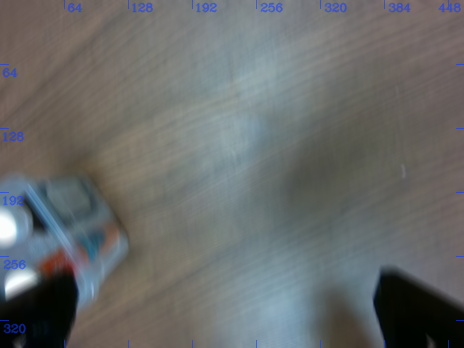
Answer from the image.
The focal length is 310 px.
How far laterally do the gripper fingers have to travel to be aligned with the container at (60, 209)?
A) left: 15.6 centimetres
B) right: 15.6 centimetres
A
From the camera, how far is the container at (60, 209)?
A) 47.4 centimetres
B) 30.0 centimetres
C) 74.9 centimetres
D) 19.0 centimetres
B
